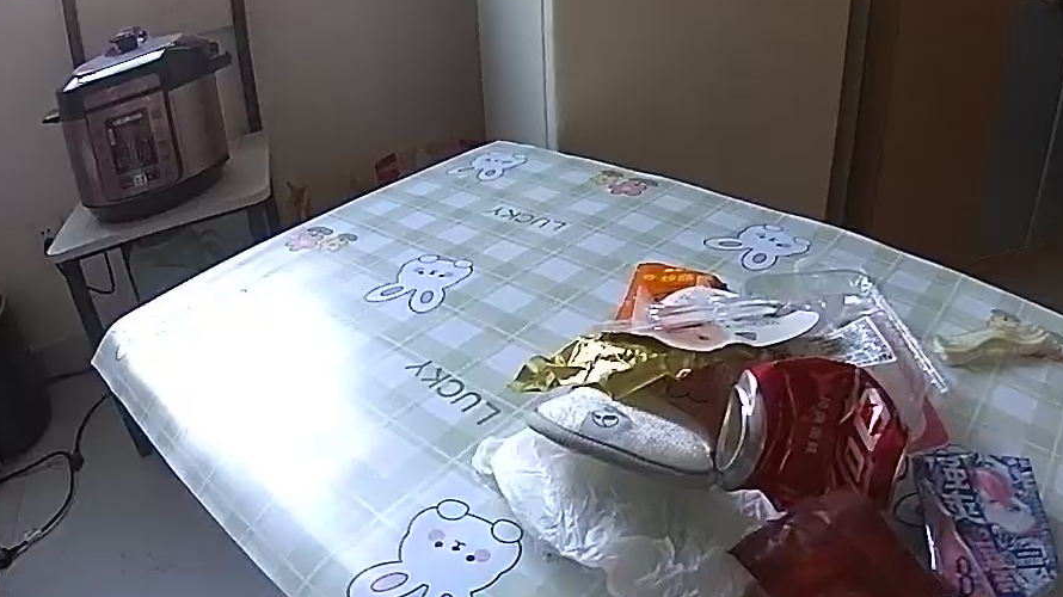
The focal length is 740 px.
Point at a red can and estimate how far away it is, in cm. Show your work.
Location: (810, 432)
Opposite edges: (720, 432), (908, 432)
Size in pixels = 908 − 720 = 188 px
True size ≈ 10.2 cm
Distance from the camera = focal length × true size / size in pixels = 740 × 10.2 / 188 = 40.1 cm
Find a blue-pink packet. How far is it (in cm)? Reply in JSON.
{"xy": [989, 534], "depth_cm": 37.6}
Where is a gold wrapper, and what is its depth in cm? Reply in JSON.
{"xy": [619, 363], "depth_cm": 41.7}
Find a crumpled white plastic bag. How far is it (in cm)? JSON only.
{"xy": [631, 522], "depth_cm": 32.3}
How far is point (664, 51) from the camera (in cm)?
89.6
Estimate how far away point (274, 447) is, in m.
0.467
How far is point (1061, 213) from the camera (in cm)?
159.3
